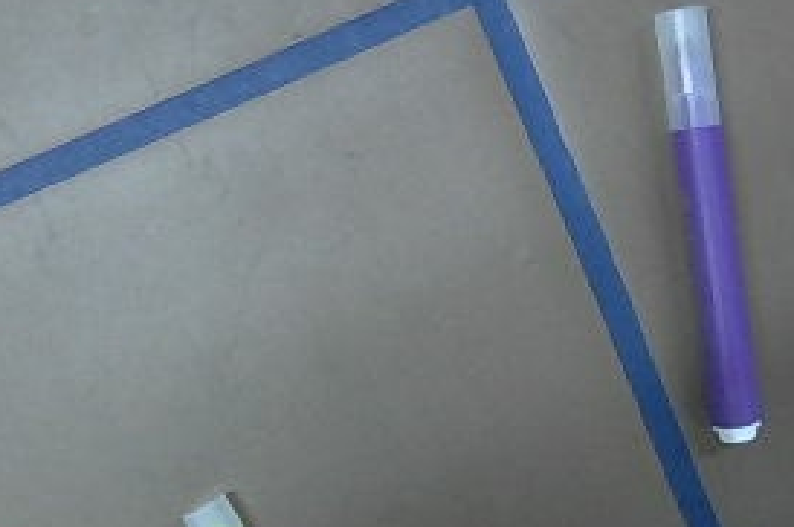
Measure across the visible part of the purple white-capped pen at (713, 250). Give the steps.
Real size ≈ 13.3 cm
Edges: (681, 10), (739, 440)
Size in the image = sqrt((739 - 681)^2 + (440 - 10)^2) = 434 px
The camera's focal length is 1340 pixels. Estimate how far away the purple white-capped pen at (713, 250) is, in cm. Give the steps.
Distance = focal length * real size / size in the image = 1340 * 13.3 / 434 = 41.1 cm
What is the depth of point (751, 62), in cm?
41.1
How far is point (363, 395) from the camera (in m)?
0.428
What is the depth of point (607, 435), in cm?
43.0
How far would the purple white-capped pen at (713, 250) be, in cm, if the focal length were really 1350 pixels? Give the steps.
Distance = focal length * real size / size in the image = 1350 * 13.3 / 434 = 41.4 cm
